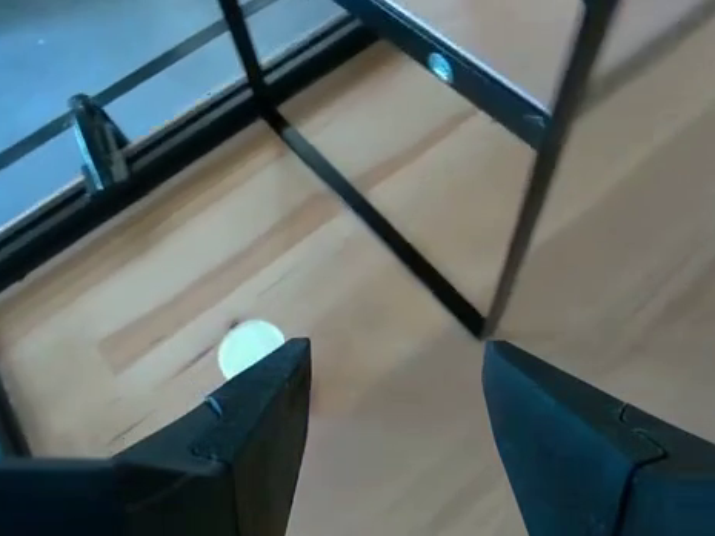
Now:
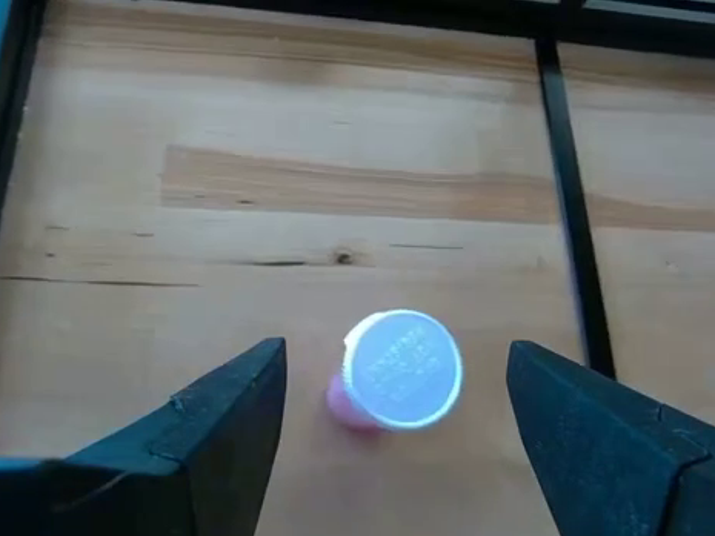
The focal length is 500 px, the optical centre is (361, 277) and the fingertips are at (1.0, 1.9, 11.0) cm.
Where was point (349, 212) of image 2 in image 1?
[221, 297]
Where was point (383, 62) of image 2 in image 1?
[187, 198]
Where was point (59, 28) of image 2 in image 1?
out of view
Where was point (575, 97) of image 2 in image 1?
[309, 129]
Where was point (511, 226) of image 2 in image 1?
[317, 232]
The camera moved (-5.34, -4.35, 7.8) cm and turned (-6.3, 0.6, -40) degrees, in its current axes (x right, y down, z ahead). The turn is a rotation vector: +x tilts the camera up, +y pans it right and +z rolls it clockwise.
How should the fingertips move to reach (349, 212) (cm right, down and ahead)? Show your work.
Match in image 1: (221, 297)
Lens distortion: small
With the camera's turn undone = (221, 297) rotated by (6.3, -0.6, 40) degrees = (253, 148)
Shift in x = 253 − 349 = -96 px
Pixels from centre = 253 − 361 = -108 px
Depth = (focal length × move right − pixels from centre × move ahead) / shift = (500 × (-5.34) − (-108) × 7.8) / (-96) = (-2670 − (-842.4)) / (-96) = -1827.6 / (-96) = 19.0 cm
Right of the camera = (x − centre x) × depth / focal length = (349 − 361) × 19.0 / 500 = -0.5 cm
Down from the camera = (y − centre y) × depth / focal length = (212 − 277) × 19.0 / 500 = -2.5 cm
Offset = (right, down, depth) − fingertips = (-0.5, -2.5, 19.0) − (1.0, 1.9, 11.0) = (-1.5, -4.4, 8.0) cm
Between the fingers? no
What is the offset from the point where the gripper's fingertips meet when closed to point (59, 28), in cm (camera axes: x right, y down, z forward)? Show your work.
Match in image 1: out of view, so can't triangulate
Depth by eye ≈ 19.1 cm
Right of the camera ≈ -11.7 cm
Down from the camera ≈ -9.7 cm
Offset = (right, down, depth) − fingertips = (-11.7, -9.7, 19.1) − (1.0, 1.9, 11.0) = (-12.7, -11.6, 8.1) cm
Between the fingers? no
